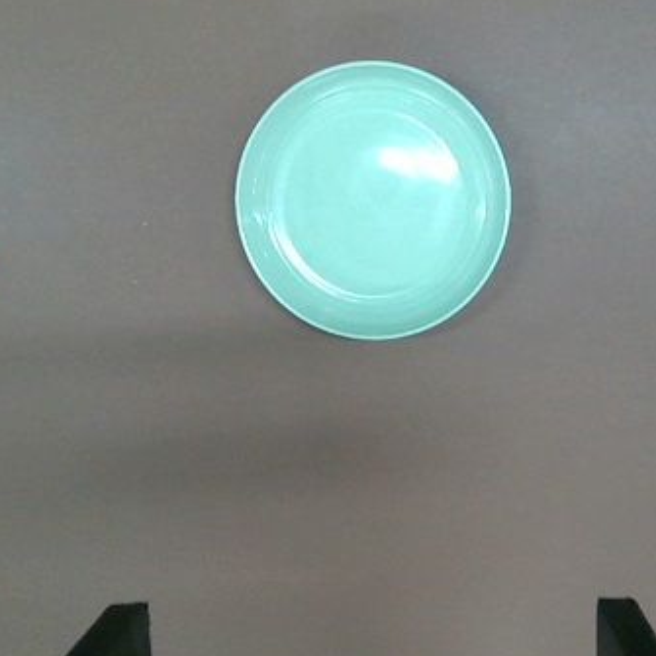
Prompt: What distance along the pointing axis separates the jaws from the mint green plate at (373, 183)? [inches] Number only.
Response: 16.5

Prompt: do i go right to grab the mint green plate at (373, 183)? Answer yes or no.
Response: no

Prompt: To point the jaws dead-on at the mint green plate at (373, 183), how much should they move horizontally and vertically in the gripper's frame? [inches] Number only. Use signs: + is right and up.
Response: [-0.9, 5.0]

